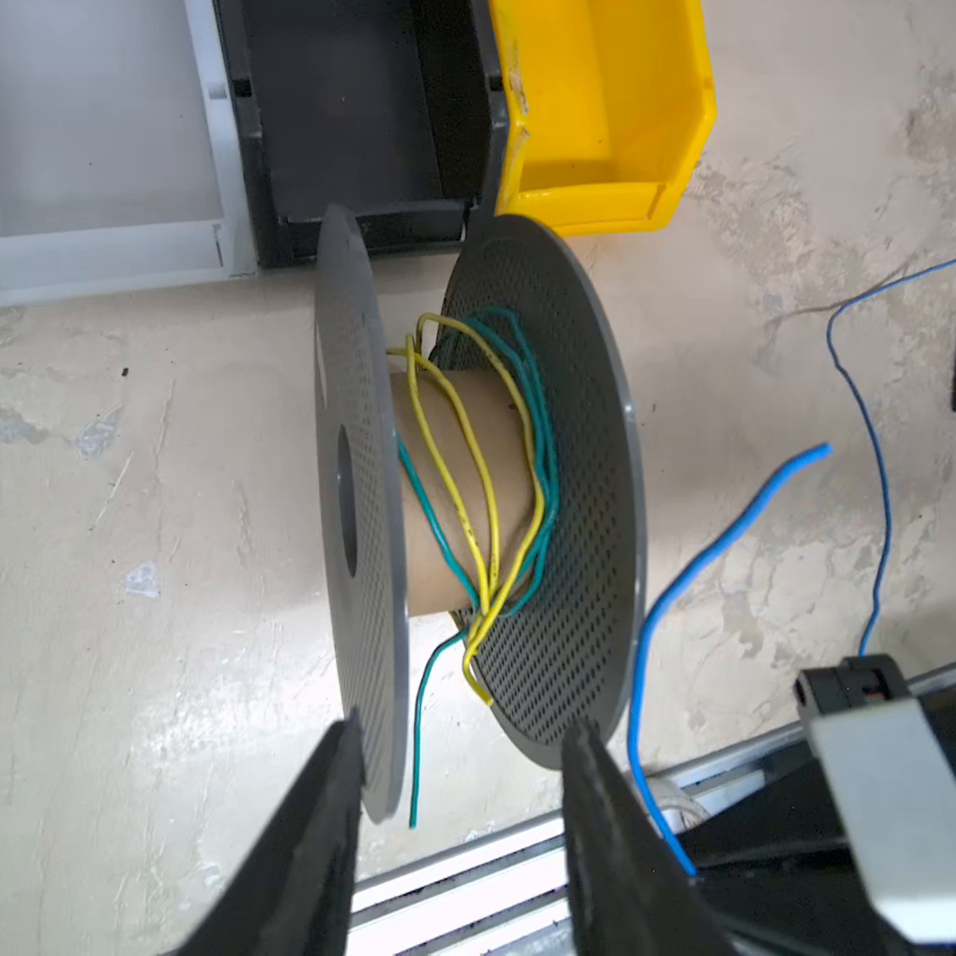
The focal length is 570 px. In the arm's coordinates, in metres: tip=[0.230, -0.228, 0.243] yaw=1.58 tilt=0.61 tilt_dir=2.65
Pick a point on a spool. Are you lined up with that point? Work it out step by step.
Spool: pixel (570, 483)
Going straight down, the gripper lands at: (385, 650)
Offset right in the picture ≈ 0.068 m
Offset up in the picture ≈ 0.039 m
Picture right, in the arm's axes = (cos(yaw), sin(yaw)) = (cos(1.58), sin(1.58)) = (-0.009, 1.000)
Picture up, in the arm's axes = (-sin(yaw), cos(yaw)) = (-1.000, -0.009)
Move = offset right × picture right + offset up × picture up = 0.068 × (-0.009, 1.000) + 0.039 × (-1.000, -0.009) = (-0.040, 0.068) m
New position = tip + move = (0.230, -0.228) + (-0.040, 0.068) = (0.190, -0.160) m
Distance to move = √((-0.040)² + 0.068²) = 0.079 m
Lined up (within 0.02 m)? 0.079 ≥ 0.02, so no
